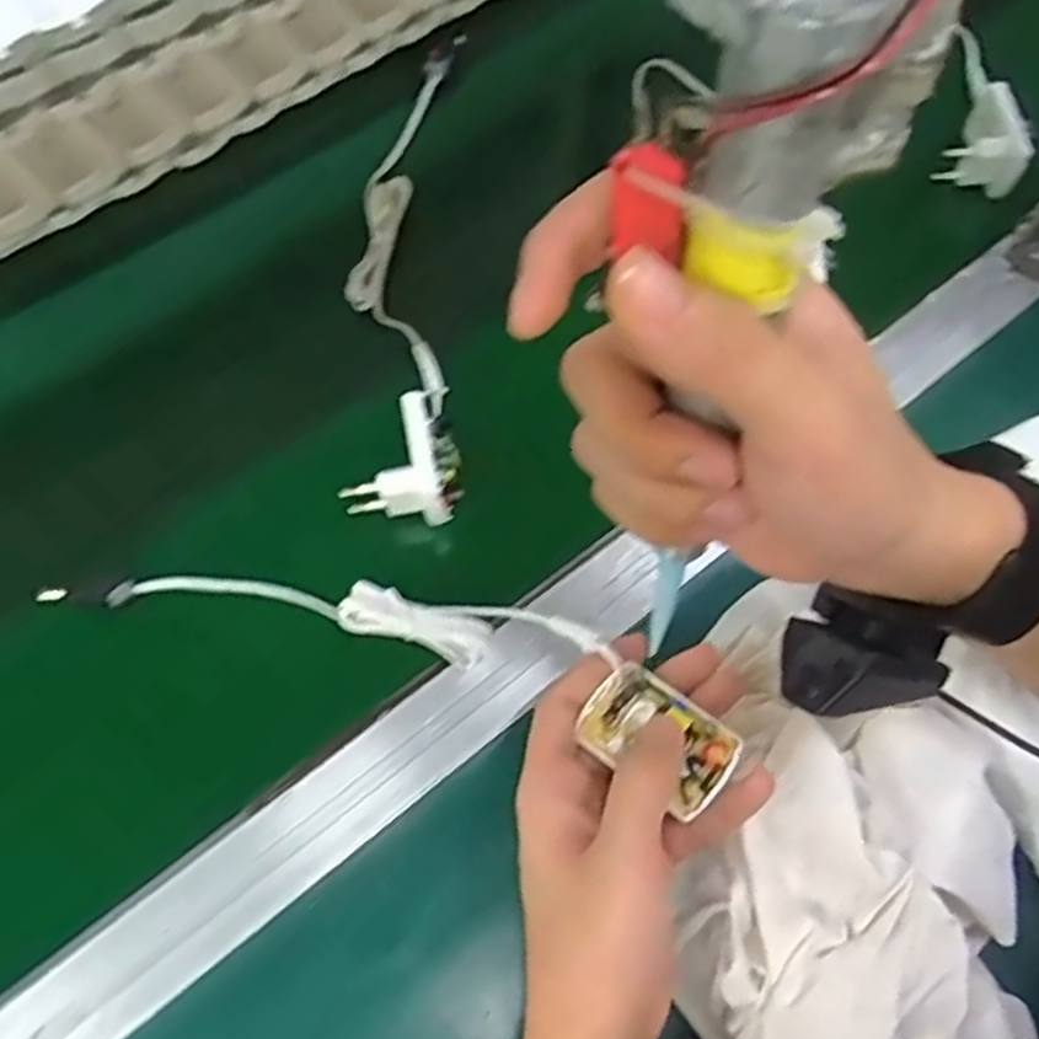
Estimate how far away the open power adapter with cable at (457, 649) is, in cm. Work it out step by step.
Edges: (119, 582), (711, 804)
Real size ~ 28.1 cm
Size in pixels = sqrt((711 - 119)**2 + (804 - 582)**2) = 632 px
Focal length ~ 850 px
Depth = focal length * real size / size in pixels = 850 * 28.1 / 632 = 37.8 cm
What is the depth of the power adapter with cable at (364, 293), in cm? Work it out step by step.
Edges: (435, 47), (432, 526)
Real size ~ 26.7 cm
Size in pixels = sqrt((435 - 432)**2 + (526 - 47)**2) = 479 px
Depth = focal length * real size / size in pixels = 850 * 26.7 / 479 = 47.4 cm
